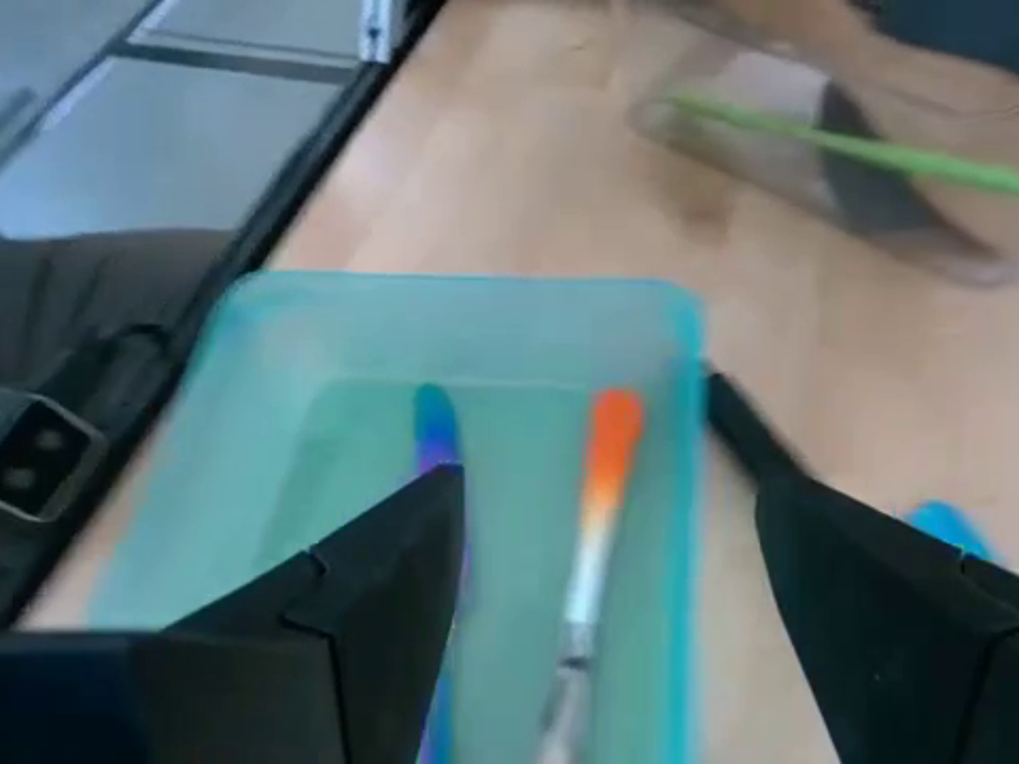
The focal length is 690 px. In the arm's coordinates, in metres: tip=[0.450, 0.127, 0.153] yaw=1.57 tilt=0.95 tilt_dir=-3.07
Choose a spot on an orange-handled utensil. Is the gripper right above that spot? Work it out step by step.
Orange-handled utensil: at (599, 512)
Where the gripper would land: (633, 682)
Offset right in the image ≈ -0.010 m
Offset up in the image ≈ 0.062 m
Image right, in the arm's axes = (cos(yaw), sin(yaw)) = (cos(1.57), sin(1.57)) = (0.001, 1.000)
Image up, in the arm's axes = (-sin(yaw), cos(yaw)) = (-1.000, 0.001)
Move = offset right · image right + offset up · image up = -0.010 · (0.001, 1.000) + 0.062 · (-1.000, 0.001) = (-0.062, -0.010) m
Goal = tip + move = (0.450, 0.127) + (-0.062, -0.010) = (0.388, 0.117) m
Length of the move = √((-0.062)² + (-0.010)²) = 0.063 m
Lined up (within 0.02 m)? 0.063 ≥ 0.02, so no
